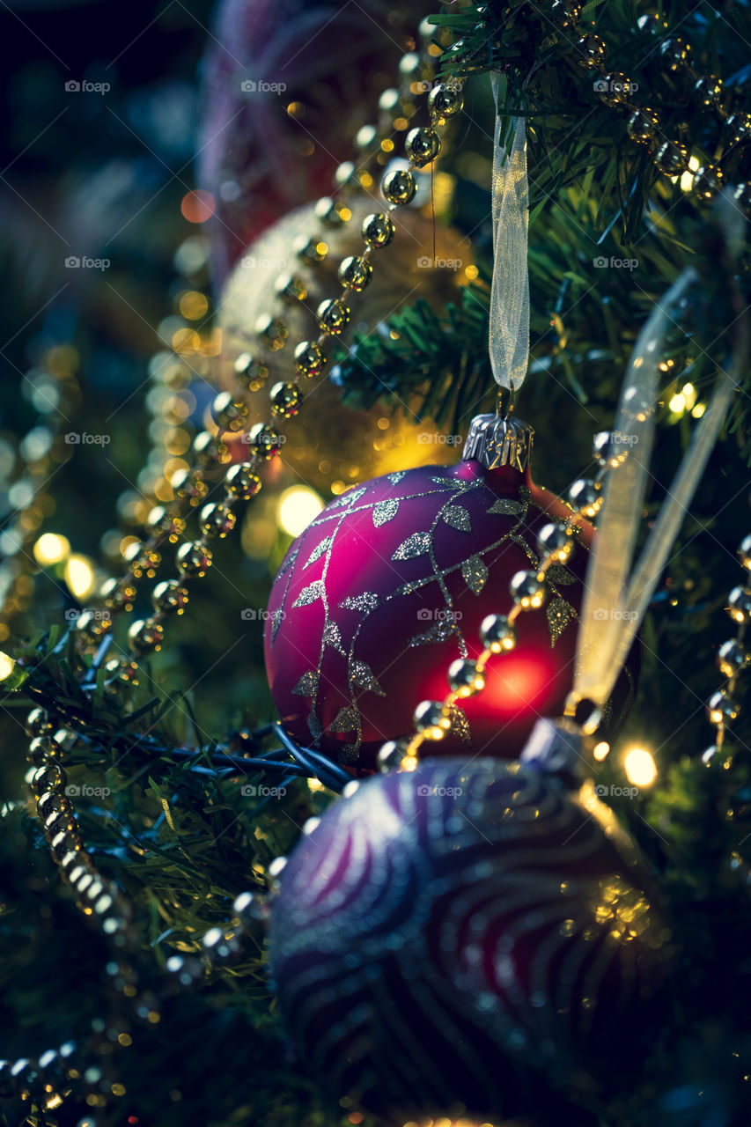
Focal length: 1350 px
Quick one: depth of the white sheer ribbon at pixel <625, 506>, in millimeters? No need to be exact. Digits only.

272

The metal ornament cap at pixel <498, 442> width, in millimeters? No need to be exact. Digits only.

15

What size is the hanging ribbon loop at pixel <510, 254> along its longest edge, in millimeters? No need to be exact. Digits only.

69

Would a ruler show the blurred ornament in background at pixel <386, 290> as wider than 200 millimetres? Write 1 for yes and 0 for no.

0

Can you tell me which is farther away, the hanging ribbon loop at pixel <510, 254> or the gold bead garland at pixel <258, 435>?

gold bead garland

